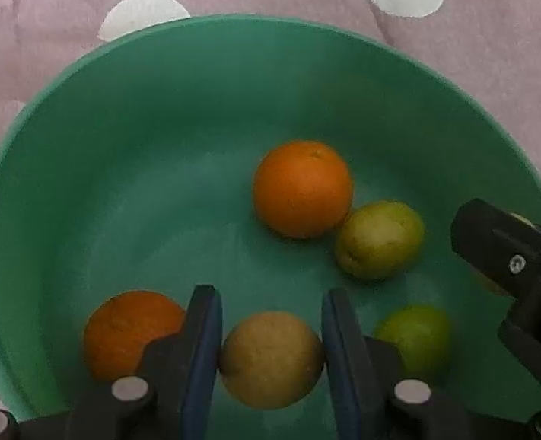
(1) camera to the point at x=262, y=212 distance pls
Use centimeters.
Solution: 20.4 cm
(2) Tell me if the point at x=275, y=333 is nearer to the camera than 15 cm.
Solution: Yep
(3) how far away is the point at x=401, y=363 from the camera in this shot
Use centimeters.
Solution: 8.9 cm
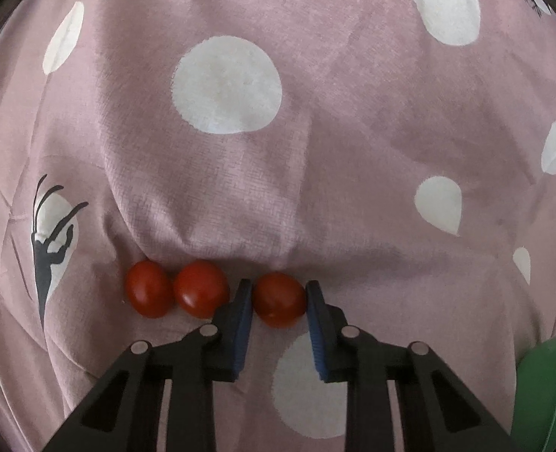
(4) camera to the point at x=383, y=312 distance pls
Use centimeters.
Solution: 12.7 cm
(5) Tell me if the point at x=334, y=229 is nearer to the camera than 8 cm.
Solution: Nope
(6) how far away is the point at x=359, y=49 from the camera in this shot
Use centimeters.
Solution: 10.5 cm
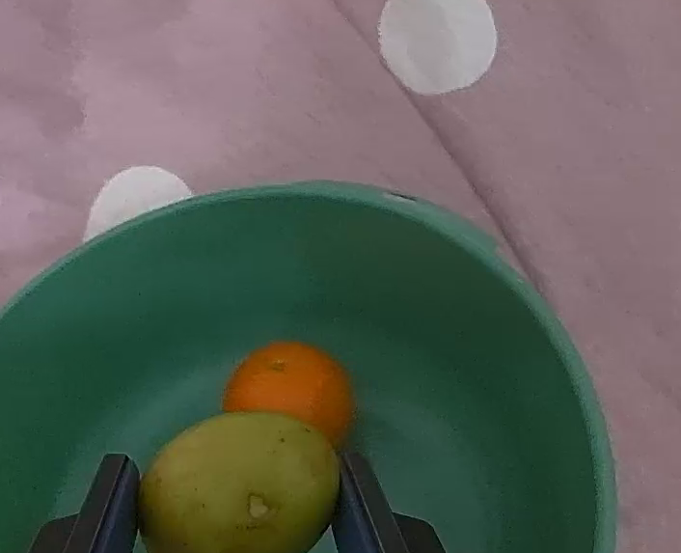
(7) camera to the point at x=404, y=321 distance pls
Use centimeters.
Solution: 20.3 cm
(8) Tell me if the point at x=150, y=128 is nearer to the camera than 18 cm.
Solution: Nope
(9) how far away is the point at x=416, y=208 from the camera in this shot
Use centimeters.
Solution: 17.8 cm
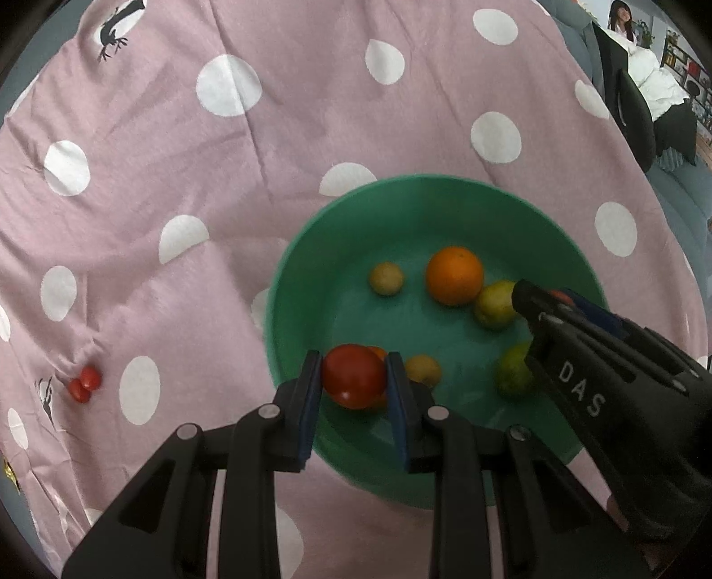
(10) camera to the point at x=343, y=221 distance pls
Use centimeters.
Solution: 18.0 cm
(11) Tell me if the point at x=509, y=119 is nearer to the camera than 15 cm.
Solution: Nope
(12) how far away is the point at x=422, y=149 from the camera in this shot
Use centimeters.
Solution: 29.7 cm
